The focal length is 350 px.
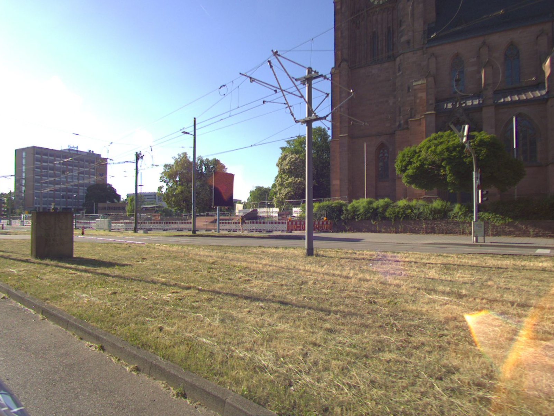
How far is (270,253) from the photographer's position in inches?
608

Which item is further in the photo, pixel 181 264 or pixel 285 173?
pixel 285 173

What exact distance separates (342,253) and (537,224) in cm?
1700

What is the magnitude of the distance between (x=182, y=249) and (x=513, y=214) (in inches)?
878

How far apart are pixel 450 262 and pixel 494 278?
10.2ft

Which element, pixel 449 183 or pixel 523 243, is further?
pixel 449 183

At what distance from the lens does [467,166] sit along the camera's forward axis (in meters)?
24.1

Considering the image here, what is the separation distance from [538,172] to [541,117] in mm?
4946

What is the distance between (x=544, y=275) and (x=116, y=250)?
673 inches

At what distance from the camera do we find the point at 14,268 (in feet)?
32.2

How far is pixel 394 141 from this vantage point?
42.0m

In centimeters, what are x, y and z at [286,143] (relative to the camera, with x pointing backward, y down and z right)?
(-7361, -1330, 201)

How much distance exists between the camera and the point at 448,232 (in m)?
26.8

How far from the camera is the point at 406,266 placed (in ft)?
35.6

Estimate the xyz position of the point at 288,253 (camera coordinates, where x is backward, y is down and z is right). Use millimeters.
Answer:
(-15217, 1955, 491)

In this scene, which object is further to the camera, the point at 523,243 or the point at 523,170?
the point at 523,170

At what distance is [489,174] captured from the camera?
77.6 ft

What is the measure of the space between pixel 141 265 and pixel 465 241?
63.6 ft

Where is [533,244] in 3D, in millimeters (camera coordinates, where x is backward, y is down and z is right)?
(-19200, 1907, 13802)

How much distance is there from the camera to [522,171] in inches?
946

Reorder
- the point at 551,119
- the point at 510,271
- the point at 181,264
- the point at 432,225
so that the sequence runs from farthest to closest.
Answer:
1. the point at 551,119
2. the point at 432,225
3. the point at 181,264
4. the point at 510,271

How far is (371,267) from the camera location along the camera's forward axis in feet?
34.5

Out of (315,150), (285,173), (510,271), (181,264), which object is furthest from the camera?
(315,150)
